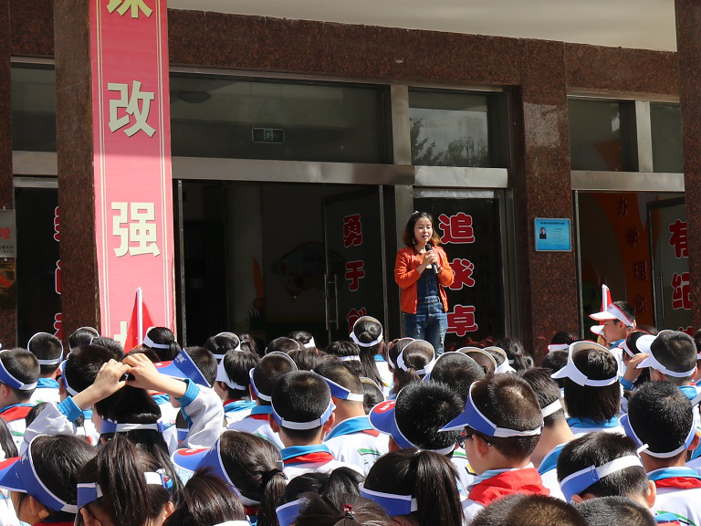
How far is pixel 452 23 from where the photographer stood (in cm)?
1451

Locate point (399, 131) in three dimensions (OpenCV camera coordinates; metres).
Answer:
(0.52, -1.39, 14.82)

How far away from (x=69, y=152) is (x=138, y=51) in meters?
0.89

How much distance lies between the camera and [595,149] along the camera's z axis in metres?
16.1

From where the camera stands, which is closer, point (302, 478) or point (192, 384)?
point (302, 478)

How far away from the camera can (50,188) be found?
13.3 metres

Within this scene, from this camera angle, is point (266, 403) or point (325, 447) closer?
point (325, 447)

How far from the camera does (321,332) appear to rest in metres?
15.2

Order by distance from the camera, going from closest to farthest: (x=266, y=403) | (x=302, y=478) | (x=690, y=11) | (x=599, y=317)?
(x=302, y=478)
(x=266, y=403)
(x=599, y=317)
(x=690, y=11)

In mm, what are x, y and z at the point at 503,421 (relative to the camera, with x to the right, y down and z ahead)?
(447, 462, 4065)

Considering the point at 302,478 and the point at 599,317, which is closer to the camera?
the point at 302,478

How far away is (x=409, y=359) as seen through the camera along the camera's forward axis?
283 inches

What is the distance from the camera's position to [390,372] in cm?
858

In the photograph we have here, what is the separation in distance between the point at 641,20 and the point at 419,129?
2645mm

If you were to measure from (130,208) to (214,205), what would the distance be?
4617 mm

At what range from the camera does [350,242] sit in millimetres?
15045

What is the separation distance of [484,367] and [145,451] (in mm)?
3141

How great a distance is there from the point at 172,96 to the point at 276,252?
2.19 meters

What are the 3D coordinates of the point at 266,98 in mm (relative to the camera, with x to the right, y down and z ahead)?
(-848, -1670, 14242)

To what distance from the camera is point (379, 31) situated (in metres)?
14.5

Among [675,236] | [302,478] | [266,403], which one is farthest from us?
[675,236]

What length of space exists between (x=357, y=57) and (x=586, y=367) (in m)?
9.63

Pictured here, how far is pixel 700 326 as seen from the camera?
12930 mm
